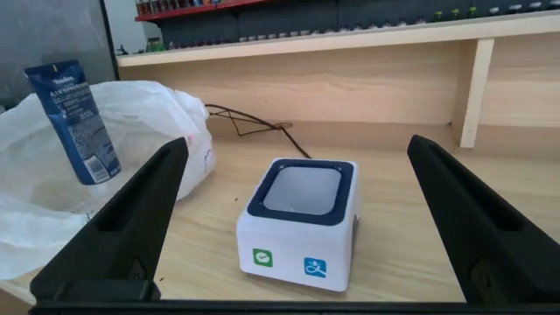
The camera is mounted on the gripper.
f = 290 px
1. distance camera the bag @ (36, 201)
[A] 0.216 metres
[B] 0.765 metres
[C] 0.407 metres
[D] 0.115 metres
C
2. How far away does the packet @ (75, 118) sit from the point where this was shot?
[A] 0.154 metres
[B] 0.240 metres
[C] 0.374 metres
[D] 0.099 metres
C
3. Need depth of the scanner @ (301, 222) from the camera.
[A] 0.353 metres
[B] 0.233 metres
B
4. How much deeper does point (303, 104) sit in the image than point (166, 271)?
[A] 0.325 metres
[B] 0.628 metres
A
5. Estimate the distance from the camera to point (88, 35).
[A] 0.601 metres
[B] 0.960 metres
A
